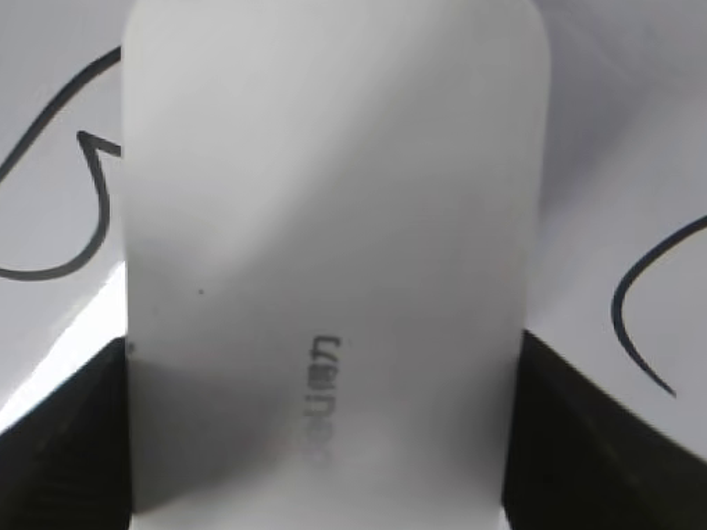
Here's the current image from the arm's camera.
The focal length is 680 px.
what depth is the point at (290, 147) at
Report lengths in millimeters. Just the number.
97

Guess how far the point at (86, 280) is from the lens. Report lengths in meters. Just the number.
0.186

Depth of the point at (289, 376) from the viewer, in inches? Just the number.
4.1

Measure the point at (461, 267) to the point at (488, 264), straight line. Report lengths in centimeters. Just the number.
0.4

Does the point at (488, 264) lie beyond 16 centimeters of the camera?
no

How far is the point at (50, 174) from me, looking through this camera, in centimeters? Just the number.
17.9

